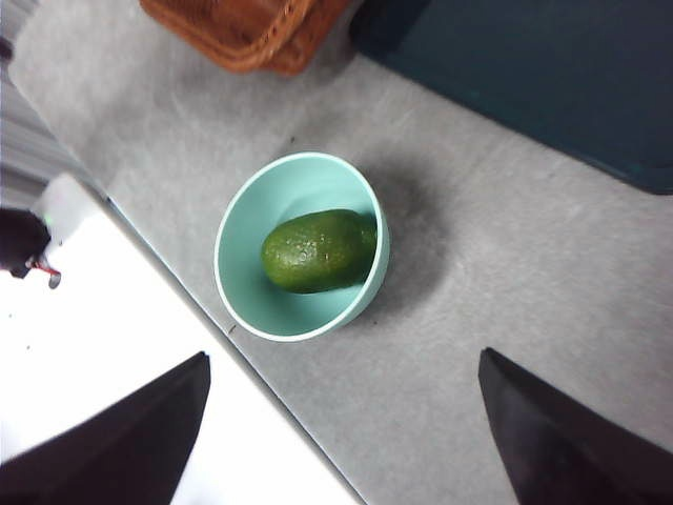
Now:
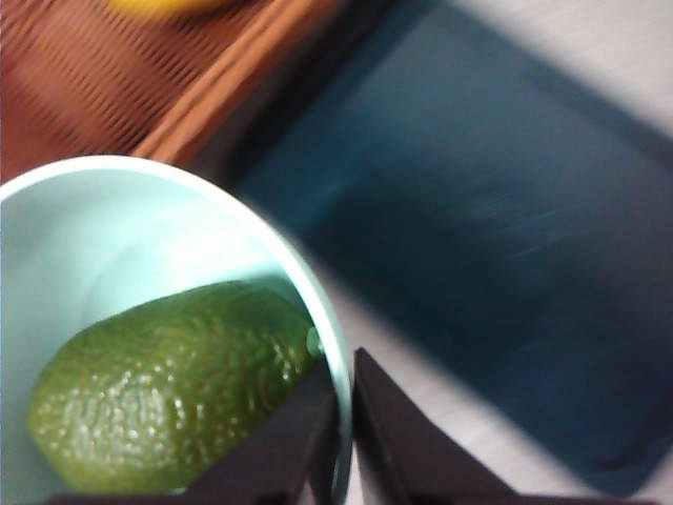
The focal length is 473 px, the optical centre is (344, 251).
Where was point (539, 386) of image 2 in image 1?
[605, 123]
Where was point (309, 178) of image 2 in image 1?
[418, 18]
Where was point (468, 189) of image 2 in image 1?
out of view
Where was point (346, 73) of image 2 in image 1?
out of view
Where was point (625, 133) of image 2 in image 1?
out of view
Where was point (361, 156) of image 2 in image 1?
out of view
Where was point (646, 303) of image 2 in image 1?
out of view
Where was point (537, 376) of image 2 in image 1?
[603, 115]
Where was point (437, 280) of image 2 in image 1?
[518, 64]
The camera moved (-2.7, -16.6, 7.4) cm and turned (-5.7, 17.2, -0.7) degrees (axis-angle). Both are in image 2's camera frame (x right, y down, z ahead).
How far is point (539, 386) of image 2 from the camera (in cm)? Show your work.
Same point in image 1: (605, 123)
Lens distortion: small
Corrected for the turn = (605, 123) rotated by (5.7, -17.2, 0.7) degrees = (448, 90)
Disparity in y = 90 - 386 = -296 px
Pixels from centre = 90 - 251 = -161 px
Depth = (focal length · move down - pixels from centre · move ahead) / disparity = (473 · (-16.6) - (-161) · 7.4) / (-296) = (-7851.8 - (-1191.4)) / (-296) = -6660.4 / (-296) = 22.5 cm
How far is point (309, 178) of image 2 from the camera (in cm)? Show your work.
Same point in image 1: (418, 18)
Lens distortion: small
Corrected for the turn = (418, 18) rotated by (5.7, -17.2, 0.7) degrees = (278, -43)
Disparity in y = -43 - 178 = -221 px
Pixels from centre = -43 - 251 = -294 px
Depth = (focal length · move down - pixels from centre · move ahead) / disparity = (473 · (-16.6) - (-294) · 7.4) / (-221) = (-7851.8 - (-2175.6)) / (-221) = -5676.2 / (-221) = 25.7 cm
